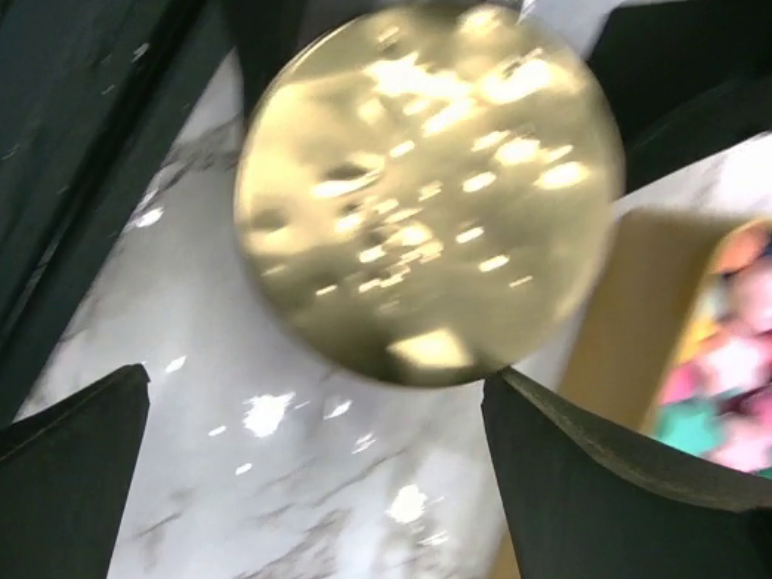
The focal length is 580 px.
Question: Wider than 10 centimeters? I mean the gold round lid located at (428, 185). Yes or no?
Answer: no

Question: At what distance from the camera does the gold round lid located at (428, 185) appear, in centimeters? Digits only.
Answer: 11.9

